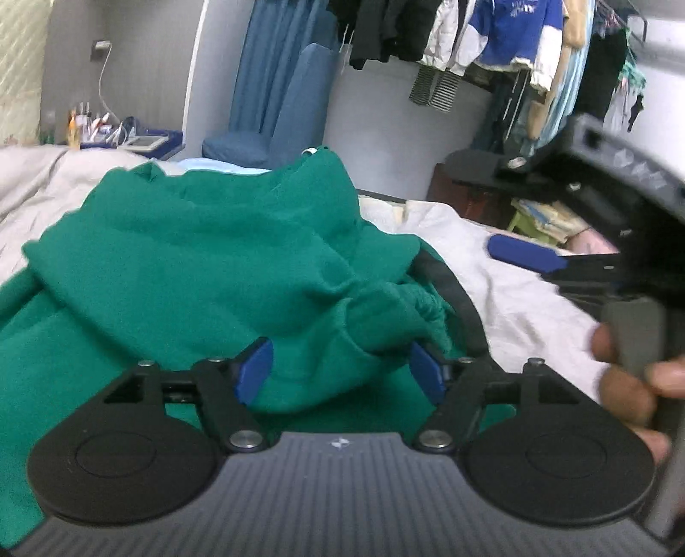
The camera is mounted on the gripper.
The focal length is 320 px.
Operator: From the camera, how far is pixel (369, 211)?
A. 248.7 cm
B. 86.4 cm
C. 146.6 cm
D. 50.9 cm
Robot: D
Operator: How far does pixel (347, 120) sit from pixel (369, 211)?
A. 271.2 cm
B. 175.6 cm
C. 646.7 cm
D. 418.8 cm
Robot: B
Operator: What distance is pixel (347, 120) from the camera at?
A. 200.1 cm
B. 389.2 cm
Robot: A
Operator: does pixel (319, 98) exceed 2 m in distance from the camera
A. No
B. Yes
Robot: A
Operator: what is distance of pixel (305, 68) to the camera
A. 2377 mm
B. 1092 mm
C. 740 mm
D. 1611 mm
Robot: B
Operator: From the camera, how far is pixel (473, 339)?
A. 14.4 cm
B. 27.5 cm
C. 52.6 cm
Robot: B
